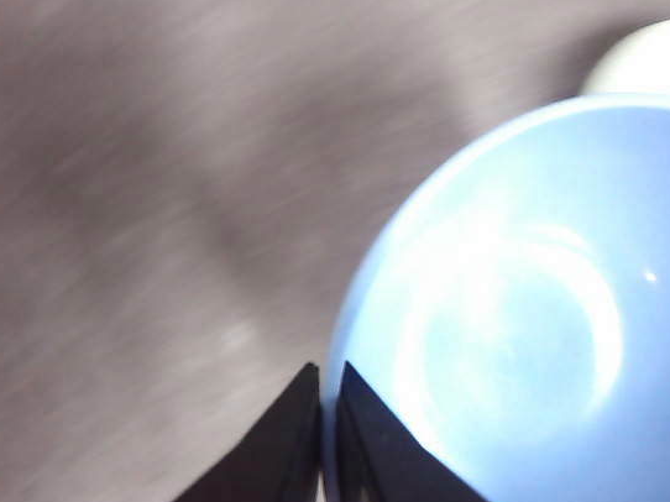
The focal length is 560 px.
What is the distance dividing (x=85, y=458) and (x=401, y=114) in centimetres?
20.2

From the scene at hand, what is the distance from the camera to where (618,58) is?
0.965ft

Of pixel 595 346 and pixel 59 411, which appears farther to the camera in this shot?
pixel 59 411

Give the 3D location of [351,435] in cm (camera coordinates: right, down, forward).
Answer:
(0.3, 3.0, 9.2)

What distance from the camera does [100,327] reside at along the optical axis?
22.0cm

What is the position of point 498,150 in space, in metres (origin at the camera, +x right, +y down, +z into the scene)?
(0.037, -0.023, 0.128)

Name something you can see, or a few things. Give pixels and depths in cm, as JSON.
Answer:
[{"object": "blue bowl", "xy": [530, 331], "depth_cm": 17.5}]

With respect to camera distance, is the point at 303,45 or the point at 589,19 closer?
the point at 303,45

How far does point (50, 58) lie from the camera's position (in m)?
0.23

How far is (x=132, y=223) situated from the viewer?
0.23 m

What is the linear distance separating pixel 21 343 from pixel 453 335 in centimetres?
15.8

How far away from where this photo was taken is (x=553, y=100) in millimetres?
304

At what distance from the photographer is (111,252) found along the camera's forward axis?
0.23 meters

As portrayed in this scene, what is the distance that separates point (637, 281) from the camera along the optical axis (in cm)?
17.0

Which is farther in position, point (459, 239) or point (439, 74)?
point (439, 74)

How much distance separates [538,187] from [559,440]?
0.08 meters

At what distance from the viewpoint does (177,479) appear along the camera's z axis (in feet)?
0.73

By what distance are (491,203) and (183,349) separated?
0.452 feet
